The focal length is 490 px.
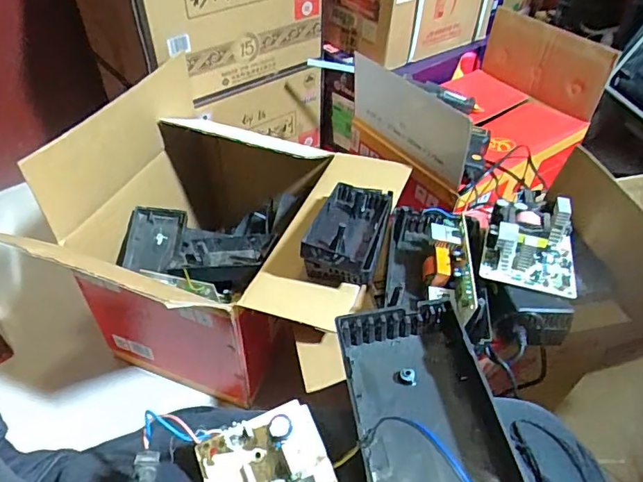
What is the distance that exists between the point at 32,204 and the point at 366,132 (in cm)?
87.0

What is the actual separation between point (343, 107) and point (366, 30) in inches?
7.06

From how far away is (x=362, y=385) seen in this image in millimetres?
323

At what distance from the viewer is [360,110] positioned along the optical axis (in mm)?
955

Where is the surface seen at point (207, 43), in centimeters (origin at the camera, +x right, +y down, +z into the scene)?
(-20.4, -35.5, 88.3)

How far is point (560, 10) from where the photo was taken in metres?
1.36

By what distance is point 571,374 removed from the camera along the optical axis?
2.375 ft

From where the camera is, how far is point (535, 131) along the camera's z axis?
0.97 meters

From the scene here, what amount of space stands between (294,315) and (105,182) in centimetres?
40.5

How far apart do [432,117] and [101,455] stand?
2.470 feet

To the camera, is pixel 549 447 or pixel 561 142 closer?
pixel 549 447

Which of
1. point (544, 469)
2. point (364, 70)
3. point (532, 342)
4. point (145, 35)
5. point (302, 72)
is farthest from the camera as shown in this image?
point (302, 72)

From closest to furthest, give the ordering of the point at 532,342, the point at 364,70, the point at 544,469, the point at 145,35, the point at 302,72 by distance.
the point at 544,469 < the point at 532,342 < the point at 145,35 < the point at 364,70 < the point at 302,72

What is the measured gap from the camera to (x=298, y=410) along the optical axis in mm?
297

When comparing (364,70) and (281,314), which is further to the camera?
(364,70)

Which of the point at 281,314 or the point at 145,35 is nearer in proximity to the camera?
the point at 281,314

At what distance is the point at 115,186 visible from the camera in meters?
0.81

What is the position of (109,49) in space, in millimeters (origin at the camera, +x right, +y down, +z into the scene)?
(-424, -383, 984)

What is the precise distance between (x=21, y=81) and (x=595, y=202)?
3.728 feet

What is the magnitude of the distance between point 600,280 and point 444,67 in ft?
1.93

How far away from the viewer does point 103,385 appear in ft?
2.87

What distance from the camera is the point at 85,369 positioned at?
897 mm

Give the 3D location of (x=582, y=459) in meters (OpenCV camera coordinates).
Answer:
(0.156, 0.131, 0.294)
